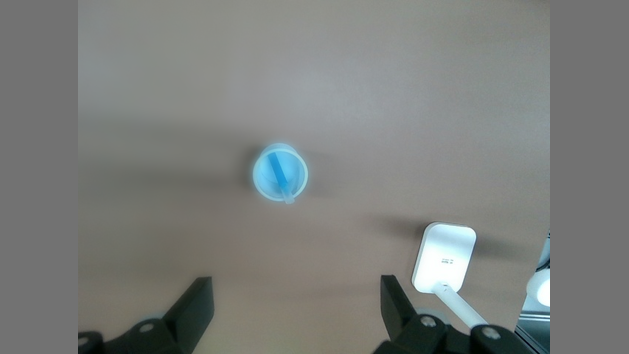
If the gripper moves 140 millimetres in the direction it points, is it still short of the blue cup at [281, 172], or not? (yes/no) yes
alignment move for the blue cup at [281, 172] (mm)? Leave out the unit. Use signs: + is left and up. [46, 30]
